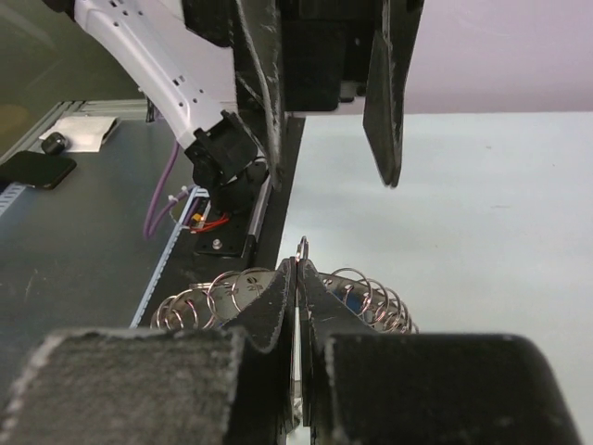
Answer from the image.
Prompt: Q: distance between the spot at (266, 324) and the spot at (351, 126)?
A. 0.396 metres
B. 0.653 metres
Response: B

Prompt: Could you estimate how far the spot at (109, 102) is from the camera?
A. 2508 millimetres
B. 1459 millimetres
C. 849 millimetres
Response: C

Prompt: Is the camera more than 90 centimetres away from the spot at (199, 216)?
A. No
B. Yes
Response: A

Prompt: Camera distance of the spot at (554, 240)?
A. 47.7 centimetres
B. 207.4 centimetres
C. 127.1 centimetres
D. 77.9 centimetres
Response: A

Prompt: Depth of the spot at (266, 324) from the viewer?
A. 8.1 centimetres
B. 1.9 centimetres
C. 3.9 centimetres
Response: A

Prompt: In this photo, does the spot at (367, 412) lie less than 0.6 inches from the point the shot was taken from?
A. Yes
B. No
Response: B

